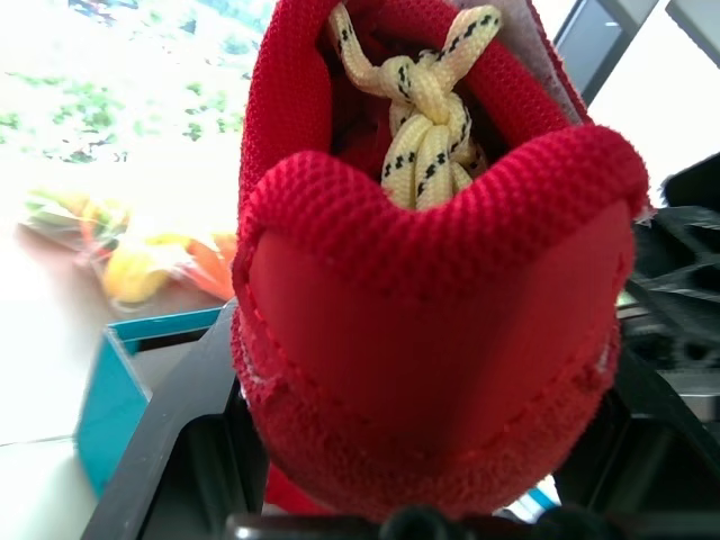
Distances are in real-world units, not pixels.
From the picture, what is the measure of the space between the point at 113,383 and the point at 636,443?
0.23 m

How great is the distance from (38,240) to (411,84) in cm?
41.9

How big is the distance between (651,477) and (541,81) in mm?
61

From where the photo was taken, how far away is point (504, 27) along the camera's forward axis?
67 millimetres

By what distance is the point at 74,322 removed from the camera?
0.32 metres

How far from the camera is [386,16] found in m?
0.07

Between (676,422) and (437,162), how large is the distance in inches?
1.94

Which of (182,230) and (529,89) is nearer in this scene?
(529,89)

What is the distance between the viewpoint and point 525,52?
0.07 metres

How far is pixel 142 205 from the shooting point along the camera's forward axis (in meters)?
0.37

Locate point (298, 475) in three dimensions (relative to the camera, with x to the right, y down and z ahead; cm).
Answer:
(-0.8, 2.8, 6.0)

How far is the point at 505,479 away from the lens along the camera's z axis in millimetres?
60

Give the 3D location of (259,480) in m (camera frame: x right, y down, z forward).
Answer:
(-0.016, 0.033, 0.071)

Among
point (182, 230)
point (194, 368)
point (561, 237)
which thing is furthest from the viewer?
point (182, 230)

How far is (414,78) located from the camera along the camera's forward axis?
0.07 meters

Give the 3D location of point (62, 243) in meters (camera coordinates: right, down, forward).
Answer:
(-0.256, -0.027, 0.373)

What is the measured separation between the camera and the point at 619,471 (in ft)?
0.21

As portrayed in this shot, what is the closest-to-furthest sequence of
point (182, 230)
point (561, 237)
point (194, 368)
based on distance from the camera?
point (561, 237) → point (194, 368) → point (182, 230)

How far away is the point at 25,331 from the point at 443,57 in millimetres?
343

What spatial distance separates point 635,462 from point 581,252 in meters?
0.04

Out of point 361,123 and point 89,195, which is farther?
point 89,195

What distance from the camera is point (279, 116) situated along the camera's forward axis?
6.4 centimetres
